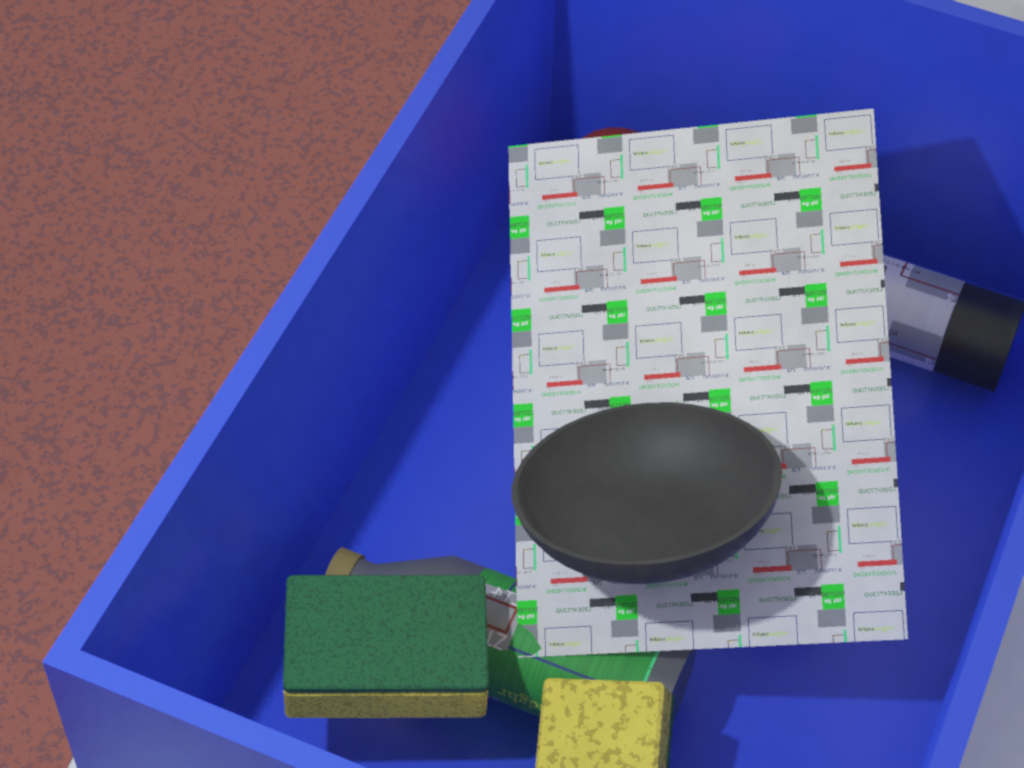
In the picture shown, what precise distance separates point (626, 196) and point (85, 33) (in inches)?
56.94

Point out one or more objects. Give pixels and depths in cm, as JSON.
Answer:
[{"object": "bowl", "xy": [647, 491], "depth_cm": 114.0}]

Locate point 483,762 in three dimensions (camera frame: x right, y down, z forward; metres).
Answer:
(-0.016, 0.212, 1.170)

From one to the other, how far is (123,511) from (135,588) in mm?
1100

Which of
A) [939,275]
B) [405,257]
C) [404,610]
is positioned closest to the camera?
[404,610]

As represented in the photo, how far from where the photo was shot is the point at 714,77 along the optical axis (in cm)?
134.2

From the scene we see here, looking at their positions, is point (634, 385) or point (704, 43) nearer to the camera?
point (634, 385)

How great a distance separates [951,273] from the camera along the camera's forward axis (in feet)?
4.556

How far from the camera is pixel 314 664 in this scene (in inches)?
42.81

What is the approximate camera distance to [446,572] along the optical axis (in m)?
1.166

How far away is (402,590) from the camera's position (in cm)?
111.7

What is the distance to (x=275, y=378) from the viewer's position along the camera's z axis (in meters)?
1.088

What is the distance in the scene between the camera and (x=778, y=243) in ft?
3.820

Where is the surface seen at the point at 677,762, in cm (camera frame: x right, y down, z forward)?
(9.3, 21.2, 117.2)

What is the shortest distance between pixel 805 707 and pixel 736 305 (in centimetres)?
23.5

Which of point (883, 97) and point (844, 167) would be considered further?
point (883, 97)

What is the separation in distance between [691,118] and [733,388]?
28.9cm

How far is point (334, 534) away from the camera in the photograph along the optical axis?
125.8 cm
